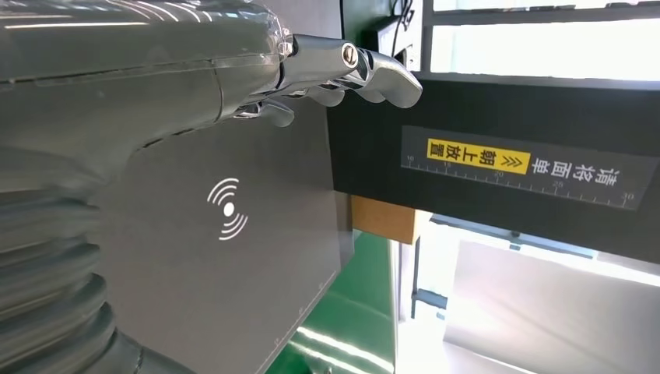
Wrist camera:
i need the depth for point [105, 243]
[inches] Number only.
7.0

